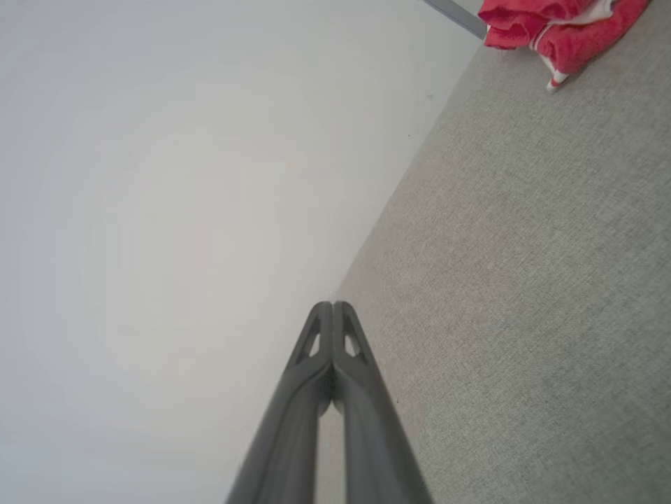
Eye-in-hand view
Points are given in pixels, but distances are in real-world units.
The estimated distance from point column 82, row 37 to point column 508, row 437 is 61.1 cm.
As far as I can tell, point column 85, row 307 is 63.0 cm from the camera.
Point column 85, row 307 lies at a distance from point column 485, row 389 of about 70.3 cm.
